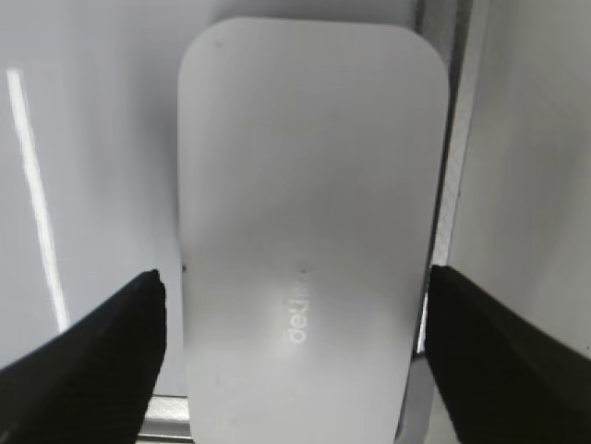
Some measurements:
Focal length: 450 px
Question: Locate an eraser with one point.
Answer: [309, 213]

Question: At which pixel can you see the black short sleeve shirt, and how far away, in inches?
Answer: I don't see the black short sleeve shirt anywhere in the frame.

